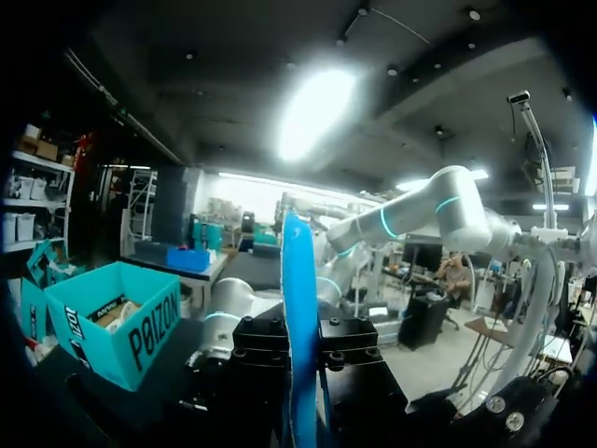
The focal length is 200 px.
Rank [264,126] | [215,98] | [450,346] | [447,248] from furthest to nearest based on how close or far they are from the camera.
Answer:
[264,126] → [215,98] → [450,346] → [447,248]

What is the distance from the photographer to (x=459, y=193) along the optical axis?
0.31m

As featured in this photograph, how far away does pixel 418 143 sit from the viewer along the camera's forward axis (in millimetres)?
3026

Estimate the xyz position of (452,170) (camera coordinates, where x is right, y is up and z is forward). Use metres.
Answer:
(0.324, 0.131, 0.327)

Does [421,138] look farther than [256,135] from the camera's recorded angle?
No

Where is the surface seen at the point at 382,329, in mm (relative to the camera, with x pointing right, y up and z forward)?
(770, -978, 1654)

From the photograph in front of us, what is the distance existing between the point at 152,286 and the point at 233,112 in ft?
13.30

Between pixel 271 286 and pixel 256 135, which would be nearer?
pixel 271 286

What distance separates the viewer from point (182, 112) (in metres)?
3.27

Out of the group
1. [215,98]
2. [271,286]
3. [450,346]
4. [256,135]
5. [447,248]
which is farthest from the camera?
[256,135]

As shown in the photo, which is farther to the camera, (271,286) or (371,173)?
(371,173)

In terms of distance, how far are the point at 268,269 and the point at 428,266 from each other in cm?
165.9

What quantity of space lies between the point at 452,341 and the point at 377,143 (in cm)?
390.2

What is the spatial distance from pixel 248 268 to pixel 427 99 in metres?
2.84

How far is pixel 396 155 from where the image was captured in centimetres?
405.9

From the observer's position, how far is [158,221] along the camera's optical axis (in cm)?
141.3

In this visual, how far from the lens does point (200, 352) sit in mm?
266

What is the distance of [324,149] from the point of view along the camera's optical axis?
4570 mm

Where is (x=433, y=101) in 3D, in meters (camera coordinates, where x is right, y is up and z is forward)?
(1.947, 1.951, 2.022)

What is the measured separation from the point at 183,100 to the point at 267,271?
12.819 ft

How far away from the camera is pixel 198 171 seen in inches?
220.86

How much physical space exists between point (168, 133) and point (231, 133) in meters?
1.70

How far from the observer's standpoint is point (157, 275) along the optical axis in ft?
1.69
